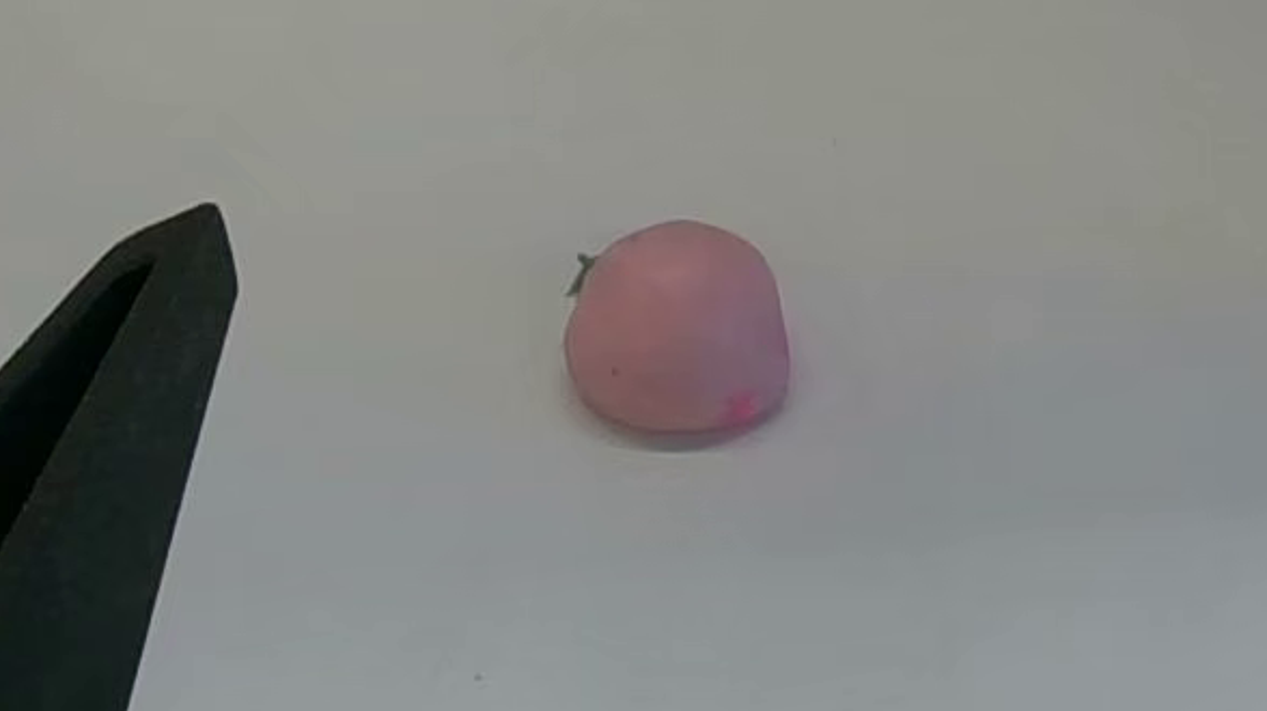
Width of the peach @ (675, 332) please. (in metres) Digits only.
0.057
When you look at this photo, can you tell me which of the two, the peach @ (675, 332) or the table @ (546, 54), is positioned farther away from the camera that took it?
table
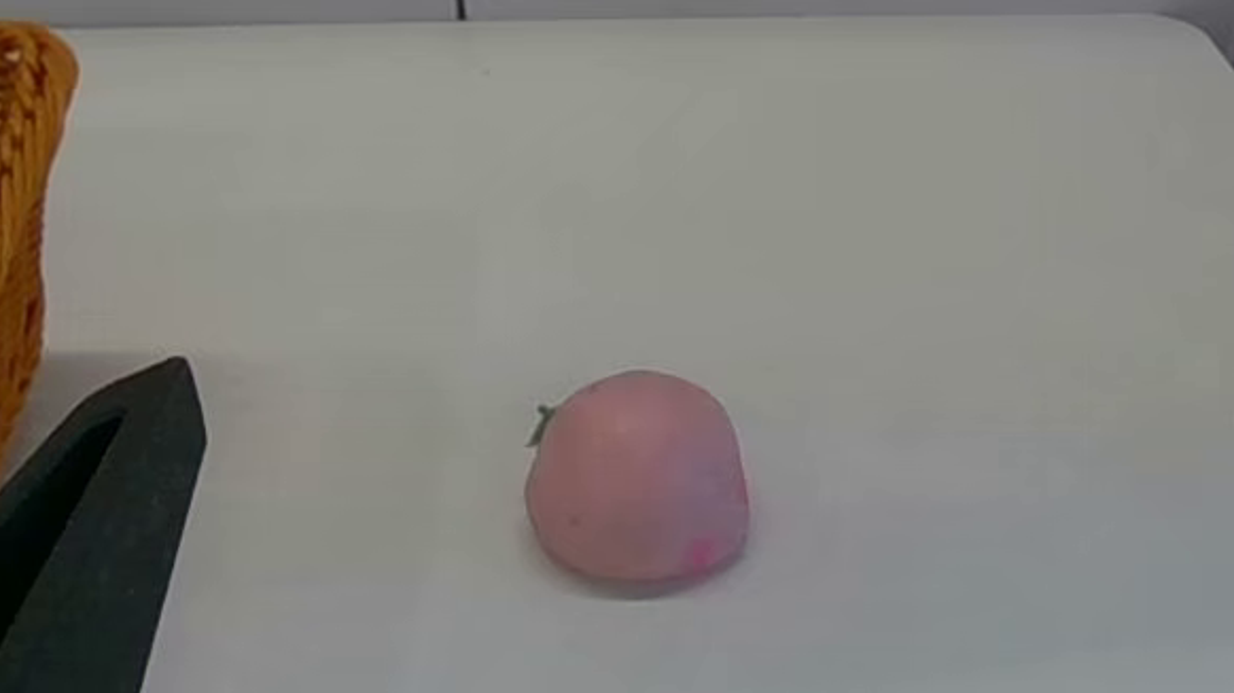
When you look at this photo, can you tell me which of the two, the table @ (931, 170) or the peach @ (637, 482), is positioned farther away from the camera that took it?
table
